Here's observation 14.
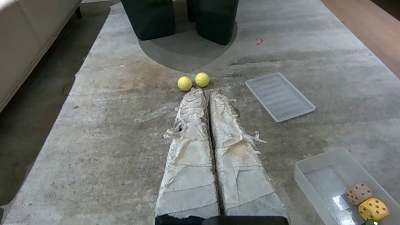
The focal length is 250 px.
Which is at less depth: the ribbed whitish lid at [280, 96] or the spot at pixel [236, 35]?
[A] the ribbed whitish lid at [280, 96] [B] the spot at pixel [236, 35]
A
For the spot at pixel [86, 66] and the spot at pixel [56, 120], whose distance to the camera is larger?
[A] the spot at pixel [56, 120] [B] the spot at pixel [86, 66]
B
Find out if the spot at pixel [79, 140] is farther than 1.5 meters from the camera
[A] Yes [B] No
B
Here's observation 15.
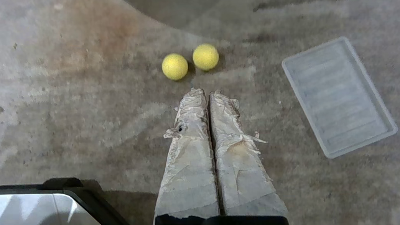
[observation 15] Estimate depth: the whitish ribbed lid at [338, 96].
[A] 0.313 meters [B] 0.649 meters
B
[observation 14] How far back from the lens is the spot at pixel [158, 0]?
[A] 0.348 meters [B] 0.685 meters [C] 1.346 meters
C
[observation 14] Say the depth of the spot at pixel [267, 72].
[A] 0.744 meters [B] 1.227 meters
B
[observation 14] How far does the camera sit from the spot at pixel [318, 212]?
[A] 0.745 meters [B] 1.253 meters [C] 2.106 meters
A
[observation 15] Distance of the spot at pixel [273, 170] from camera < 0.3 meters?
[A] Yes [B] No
B
